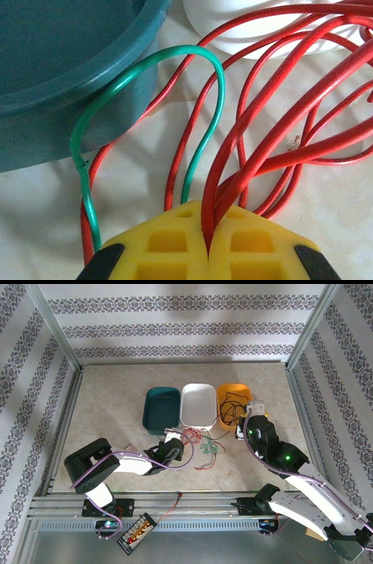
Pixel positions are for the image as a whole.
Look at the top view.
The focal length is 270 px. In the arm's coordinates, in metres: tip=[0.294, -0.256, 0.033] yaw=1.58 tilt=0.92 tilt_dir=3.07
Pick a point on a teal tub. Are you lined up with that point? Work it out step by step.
Teal tub: at (75, 34)
Spot straight below the gripper: (208, 216)
Offset right in the image ≈ -0.070 m
Offset up in the image ≈ 0.092 m
Image right, in the arm's axes = (cos(yaw), sin(yaw)) = (cos(1.58), sin(1.58)) = (-0.009, 1.000)
Image up, in the arm's axes = (-sin(yaw), cos(yaw)) = (-1.000, -0.009)
Move = offset right · image right + offset up · image up = -0.070 · (-0.009, 1.000) + 0.092 · (-1.000, -0.009) = (-0.091, -0.071) m
New position = tip + move = (0.294, -0.256) + (-0.091, -0.071) = (0.203, -0.327) m
Length of the move = √((-0.091)² + (-0.071)²) = 0.115 m
Lined up (within 0.02 m)? 0.115 ≥ 0.02, so no
